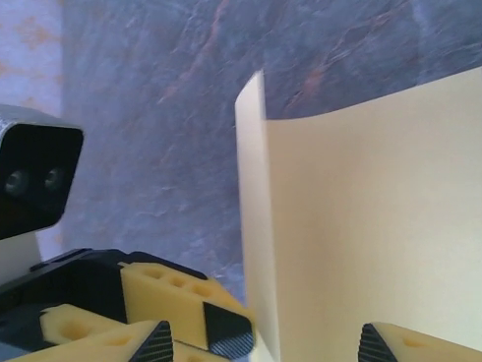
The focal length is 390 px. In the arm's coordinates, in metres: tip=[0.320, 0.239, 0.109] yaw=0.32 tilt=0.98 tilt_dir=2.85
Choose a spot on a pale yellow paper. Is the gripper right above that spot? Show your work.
Pale yellow paper: at (371, 201)
Spot straight below the gripper: (445, 287)
Offset right in the picture: about -0.034 m
Offset up in the picture: about 0.035 m
Picture right, in the arm's axes = (cos(yaw), sin(yaw)) = (cos(0.32), sin(0.32)) = (0.949, 0.315)
Picture up, in the arm's axes = (-sin(yaw), cos(yaw)) = (-0.315, 0.949)
Move = offset right * picture right + offset up * picture up = -0.034 * (0.949, 0.315) + 0.035 * (-0.315, 0.949) = (-0.043, 0.023) m
Goal = tip + move = (0.320, 0.239) + (-0.043, 0.023) = (0.277, 0.262) m
Length of the move = sqrt((-0.043)^2 + 0.023^2) = 0.049 m
Lined up (within 0.02 m)? 0.049 >= 0.02, so no
